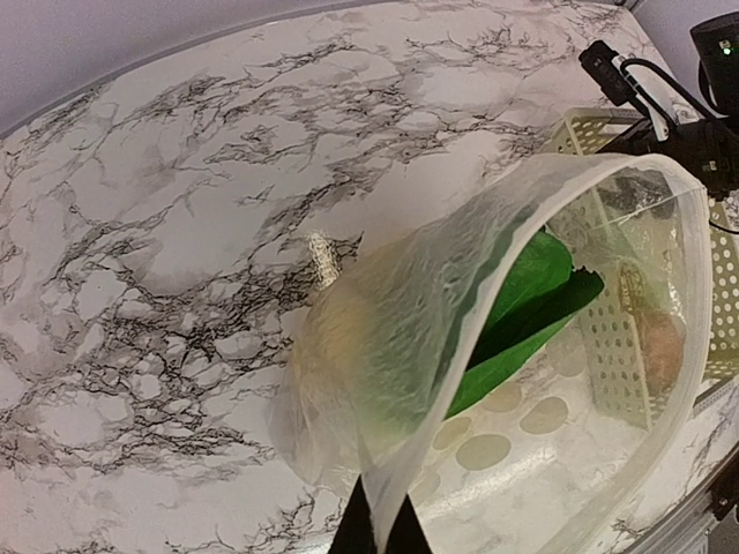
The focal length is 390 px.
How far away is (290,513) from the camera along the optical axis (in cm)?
28.2

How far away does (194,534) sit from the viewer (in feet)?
0.874

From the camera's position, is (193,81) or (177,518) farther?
(193,81)

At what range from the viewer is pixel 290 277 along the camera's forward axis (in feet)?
1.042

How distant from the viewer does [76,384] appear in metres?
0.275

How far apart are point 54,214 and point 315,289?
28.6 centimetres

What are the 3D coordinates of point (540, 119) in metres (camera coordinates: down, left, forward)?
(-0.184, -0.183, 0.383)

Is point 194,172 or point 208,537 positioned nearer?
point 208,537

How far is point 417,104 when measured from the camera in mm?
364

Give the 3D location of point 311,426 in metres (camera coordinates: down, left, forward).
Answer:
(0.113, 0.052, 0.294)

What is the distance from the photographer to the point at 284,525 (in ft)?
0.917

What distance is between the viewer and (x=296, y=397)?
301 mm

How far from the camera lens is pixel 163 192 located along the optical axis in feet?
1.036

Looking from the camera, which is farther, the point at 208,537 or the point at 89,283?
the point at 89,283

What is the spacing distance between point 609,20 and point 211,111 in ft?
1.989

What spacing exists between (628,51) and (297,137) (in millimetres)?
526

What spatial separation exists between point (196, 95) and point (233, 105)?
0.150ft

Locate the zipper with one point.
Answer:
(691, 302)
